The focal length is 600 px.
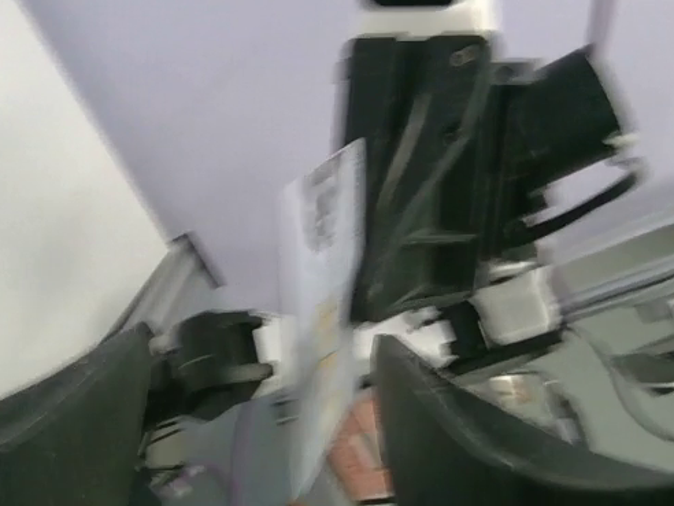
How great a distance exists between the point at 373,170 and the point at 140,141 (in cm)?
61.0

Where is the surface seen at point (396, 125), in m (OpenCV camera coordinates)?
(0.023, -0.050, 0.239)

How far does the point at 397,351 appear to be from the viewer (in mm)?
123

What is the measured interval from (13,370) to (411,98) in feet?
1.239

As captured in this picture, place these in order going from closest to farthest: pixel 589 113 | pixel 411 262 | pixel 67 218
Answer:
pixel 411 262, pixel 589 113, pixel 67 218

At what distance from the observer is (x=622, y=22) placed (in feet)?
2.392

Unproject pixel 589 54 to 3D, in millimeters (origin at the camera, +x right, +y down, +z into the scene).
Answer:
(122, -96, 304)

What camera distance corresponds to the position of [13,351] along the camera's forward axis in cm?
44.7

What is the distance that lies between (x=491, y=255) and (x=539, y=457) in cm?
17.9

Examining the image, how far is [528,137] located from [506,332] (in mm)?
290

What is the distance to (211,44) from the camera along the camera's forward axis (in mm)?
699

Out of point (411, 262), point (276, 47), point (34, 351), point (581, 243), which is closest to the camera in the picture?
point (411, 262)

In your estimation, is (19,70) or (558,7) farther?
(558,7)

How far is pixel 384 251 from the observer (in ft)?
0.604

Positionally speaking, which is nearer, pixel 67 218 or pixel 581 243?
pixel 67 218

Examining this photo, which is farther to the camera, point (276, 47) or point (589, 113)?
point (276, 47)

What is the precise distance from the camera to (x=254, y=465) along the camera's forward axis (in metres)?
0.747

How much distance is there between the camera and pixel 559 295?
2.629ft

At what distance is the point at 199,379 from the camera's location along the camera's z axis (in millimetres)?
478

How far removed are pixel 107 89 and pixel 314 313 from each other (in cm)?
67.4

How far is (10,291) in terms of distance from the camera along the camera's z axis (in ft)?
1.543

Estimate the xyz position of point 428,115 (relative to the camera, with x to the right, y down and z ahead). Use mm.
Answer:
(32, -48, 216)

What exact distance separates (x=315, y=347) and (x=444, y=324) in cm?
45.1
